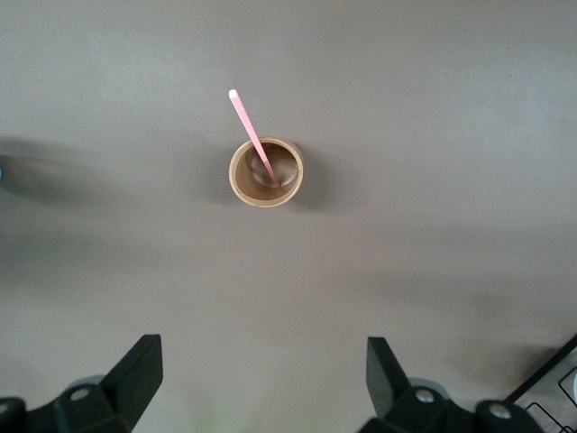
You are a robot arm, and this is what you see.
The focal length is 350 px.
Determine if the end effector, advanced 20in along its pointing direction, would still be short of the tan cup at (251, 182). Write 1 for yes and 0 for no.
0
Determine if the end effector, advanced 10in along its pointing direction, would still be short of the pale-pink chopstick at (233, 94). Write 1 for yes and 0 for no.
0
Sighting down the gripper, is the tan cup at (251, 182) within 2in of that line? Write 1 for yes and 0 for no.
0
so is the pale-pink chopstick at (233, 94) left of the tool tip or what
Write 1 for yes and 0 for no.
1
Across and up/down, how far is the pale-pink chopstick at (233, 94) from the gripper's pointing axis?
left by 1.5in / up by 5.9in
